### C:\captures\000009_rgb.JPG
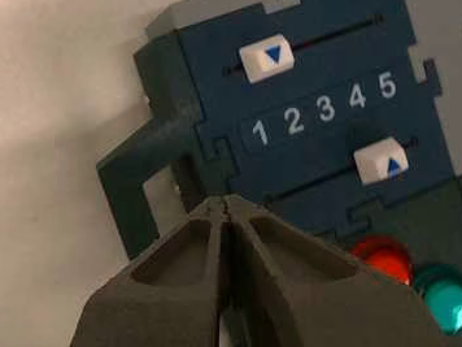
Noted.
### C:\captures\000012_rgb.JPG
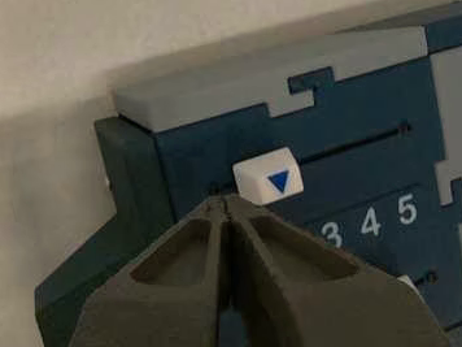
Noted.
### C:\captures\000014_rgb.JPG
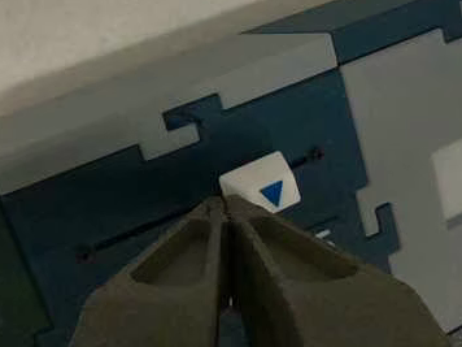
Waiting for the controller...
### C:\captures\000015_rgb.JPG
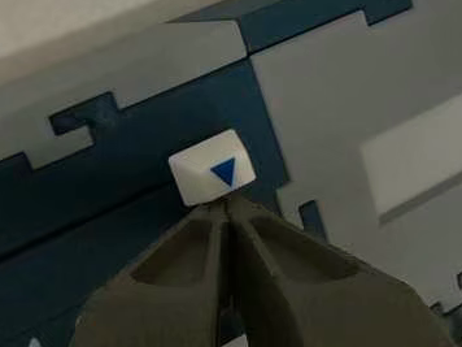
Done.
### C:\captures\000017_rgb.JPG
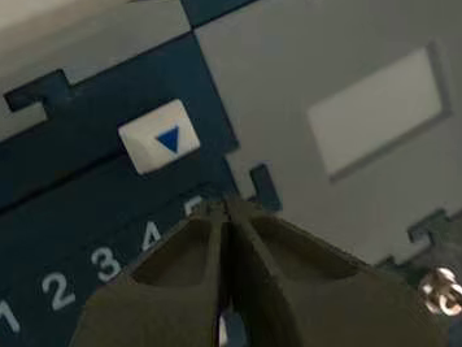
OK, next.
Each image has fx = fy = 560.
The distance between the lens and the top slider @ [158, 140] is 14 cm.
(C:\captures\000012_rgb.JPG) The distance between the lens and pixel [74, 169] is 24 cm.
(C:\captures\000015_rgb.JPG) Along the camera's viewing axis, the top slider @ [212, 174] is 13 cm out.
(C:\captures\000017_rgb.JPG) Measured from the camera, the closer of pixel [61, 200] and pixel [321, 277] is pixel [321, 277].
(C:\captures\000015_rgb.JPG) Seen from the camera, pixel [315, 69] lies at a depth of 16 cm.
